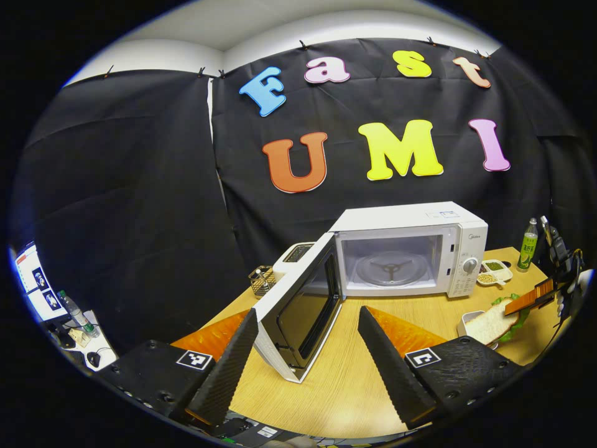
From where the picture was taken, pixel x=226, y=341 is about 9.2 cm away.
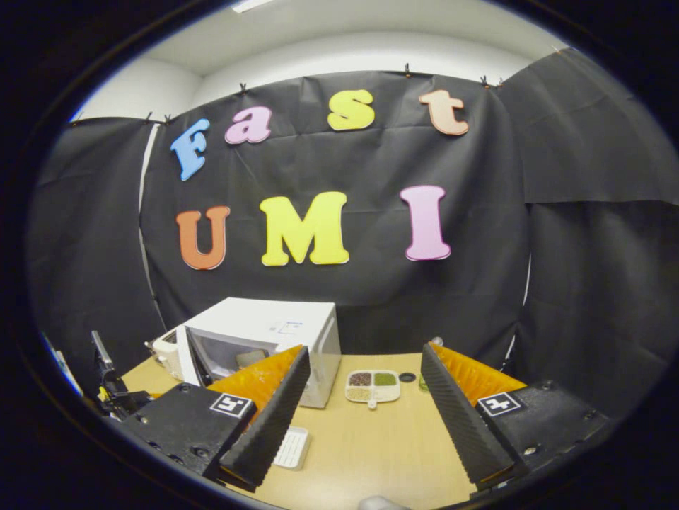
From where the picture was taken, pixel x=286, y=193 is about 86.5 cm away.
